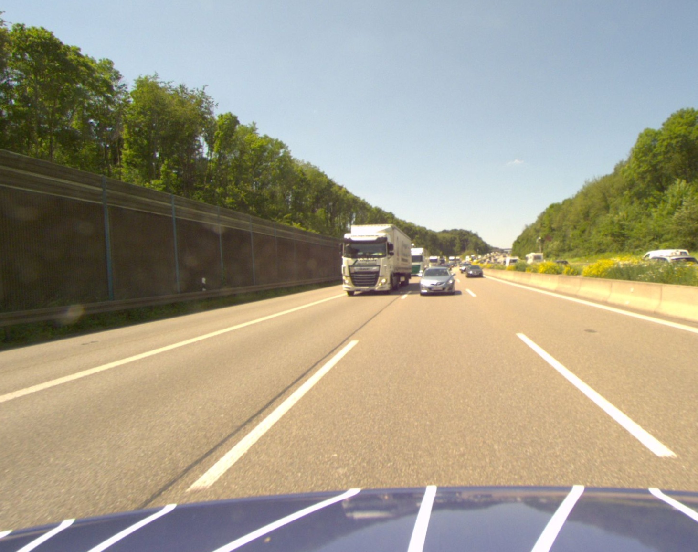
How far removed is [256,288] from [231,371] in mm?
17851

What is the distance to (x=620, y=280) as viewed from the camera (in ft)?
45.4

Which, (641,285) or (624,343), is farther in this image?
(641,285)

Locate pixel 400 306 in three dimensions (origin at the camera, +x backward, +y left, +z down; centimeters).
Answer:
(-1738, -223, 123)

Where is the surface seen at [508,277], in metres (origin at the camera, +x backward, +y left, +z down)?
(-36.69, -14.45, 0.18)

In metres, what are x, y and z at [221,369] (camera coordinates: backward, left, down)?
(-7.95, 2.02, 1.57)

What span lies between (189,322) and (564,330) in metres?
11.9

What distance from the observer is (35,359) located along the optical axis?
34.1 feet

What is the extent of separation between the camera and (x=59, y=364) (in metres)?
9.59

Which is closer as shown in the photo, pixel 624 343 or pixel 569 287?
pixel 624 343

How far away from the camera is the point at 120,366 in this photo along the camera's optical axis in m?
8.91

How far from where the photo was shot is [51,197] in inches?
600

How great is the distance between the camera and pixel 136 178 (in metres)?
74.8

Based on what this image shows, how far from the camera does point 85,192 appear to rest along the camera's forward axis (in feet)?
54.1

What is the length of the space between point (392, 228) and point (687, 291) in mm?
17703

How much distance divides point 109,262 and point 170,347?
26.6ft

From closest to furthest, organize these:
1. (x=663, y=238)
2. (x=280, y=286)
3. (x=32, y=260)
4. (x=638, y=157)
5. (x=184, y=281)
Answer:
(x=32, y=260) → (x=184, y=281) → (x=280, y=286) → (x=663, y=238) → (x=638, y=157)

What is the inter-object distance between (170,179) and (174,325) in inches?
2650

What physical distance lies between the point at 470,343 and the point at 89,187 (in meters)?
14.3

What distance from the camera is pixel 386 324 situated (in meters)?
12.4

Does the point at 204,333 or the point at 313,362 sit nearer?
the point at 313,362

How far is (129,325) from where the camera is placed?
15.8 meters

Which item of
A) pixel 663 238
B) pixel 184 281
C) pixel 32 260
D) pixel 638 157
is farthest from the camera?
pixel 638 157
